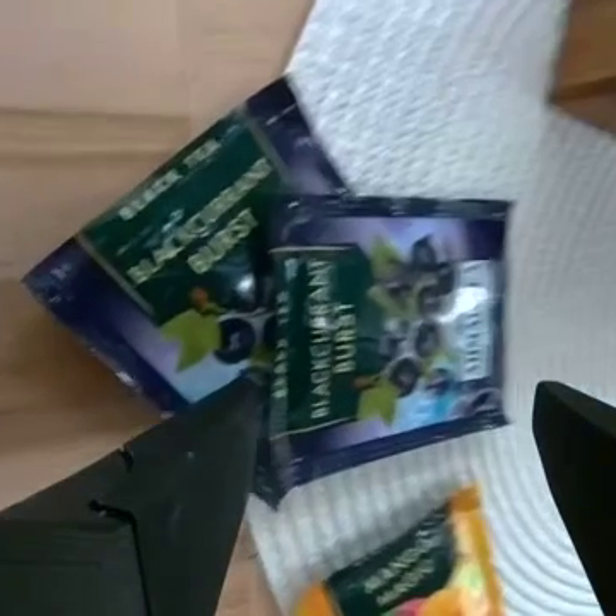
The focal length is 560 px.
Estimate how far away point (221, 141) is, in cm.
11.5
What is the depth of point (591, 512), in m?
0.09
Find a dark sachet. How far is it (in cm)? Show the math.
Position in the image: (153, 283)
Edge pixels: (151, 176), (273, 328)
Apparent span = √((273 − 151)² + (328 − 176)²) = 195 px
Physical span ≈ 4.0 cm
Depth = focal length × physical span ÷ apparent span = 560 × 4.0 ÷ 195 = 11.5 cm
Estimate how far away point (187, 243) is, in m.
0.11
